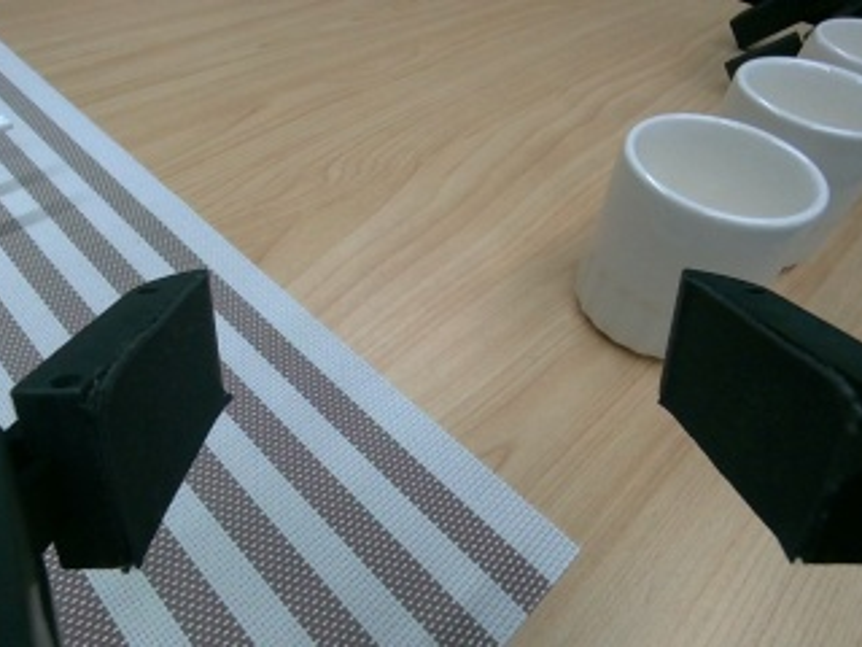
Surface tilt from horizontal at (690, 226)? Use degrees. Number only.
89

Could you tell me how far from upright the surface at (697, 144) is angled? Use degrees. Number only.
12

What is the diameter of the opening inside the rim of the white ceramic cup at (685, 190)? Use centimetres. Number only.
5.9

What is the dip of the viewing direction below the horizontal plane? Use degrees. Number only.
48

